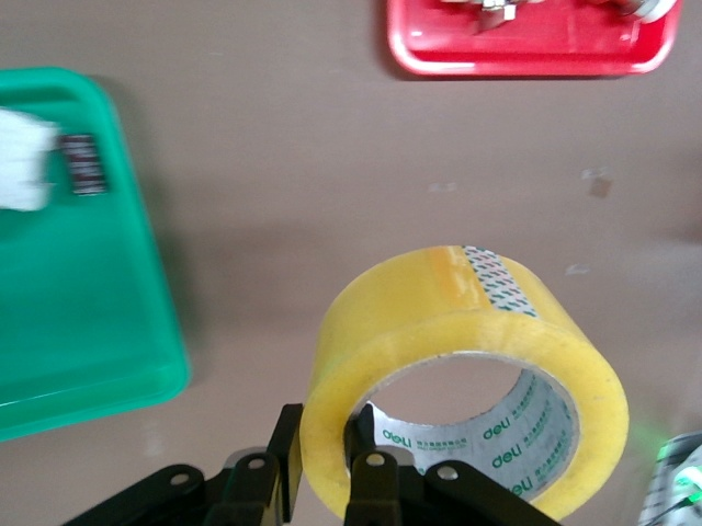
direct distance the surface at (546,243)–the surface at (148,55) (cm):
49.8
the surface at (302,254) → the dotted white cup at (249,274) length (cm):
Not in view
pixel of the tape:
(440,312)
